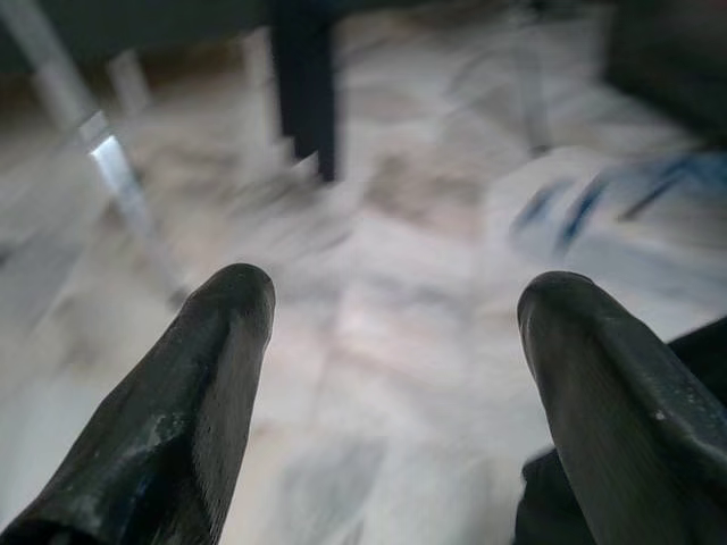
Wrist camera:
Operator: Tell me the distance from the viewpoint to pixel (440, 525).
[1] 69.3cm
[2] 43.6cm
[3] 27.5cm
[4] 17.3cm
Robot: 1
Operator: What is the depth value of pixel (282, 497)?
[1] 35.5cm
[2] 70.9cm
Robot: 2
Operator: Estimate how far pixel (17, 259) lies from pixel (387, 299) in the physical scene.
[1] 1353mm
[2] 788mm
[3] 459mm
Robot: 2
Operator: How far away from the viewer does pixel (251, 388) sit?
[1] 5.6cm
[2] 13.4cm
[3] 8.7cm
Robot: 3
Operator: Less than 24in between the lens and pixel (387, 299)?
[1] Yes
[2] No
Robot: 2
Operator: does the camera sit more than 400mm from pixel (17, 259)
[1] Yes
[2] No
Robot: 1
